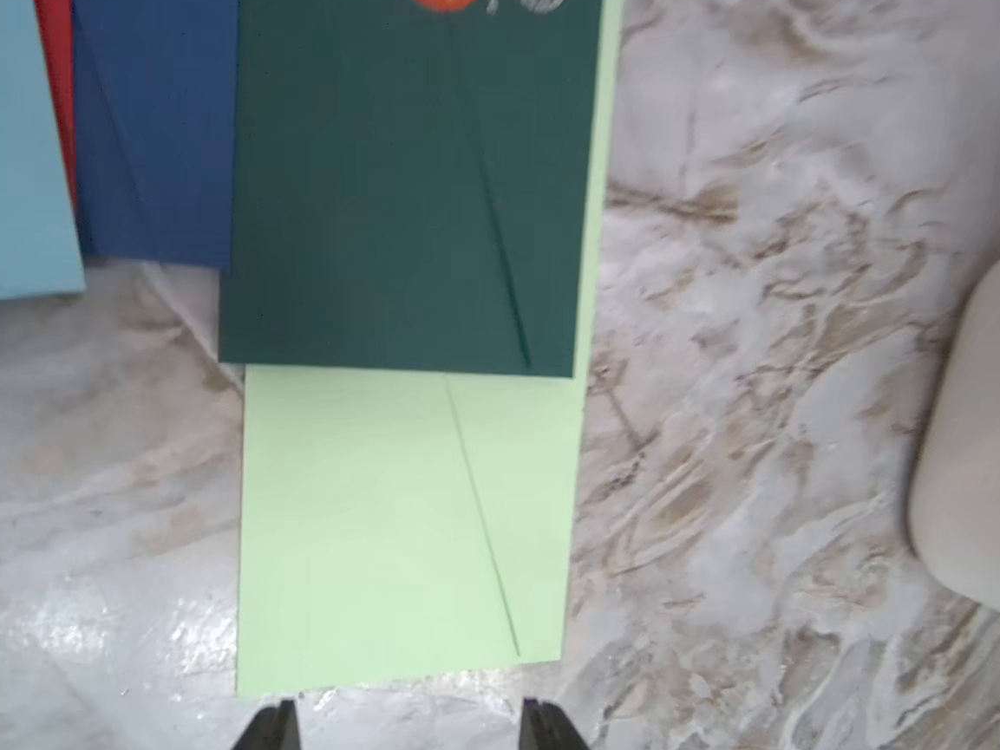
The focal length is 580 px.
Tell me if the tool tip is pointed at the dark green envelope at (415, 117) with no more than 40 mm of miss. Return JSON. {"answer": false}
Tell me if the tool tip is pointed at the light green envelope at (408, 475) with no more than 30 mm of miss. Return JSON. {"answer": true}
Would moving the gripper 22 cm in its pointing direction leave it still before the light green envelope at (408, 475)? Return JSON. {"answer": false}
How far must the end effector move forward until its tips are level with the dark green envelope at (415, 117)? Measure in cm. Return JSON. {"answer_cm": 12.0}
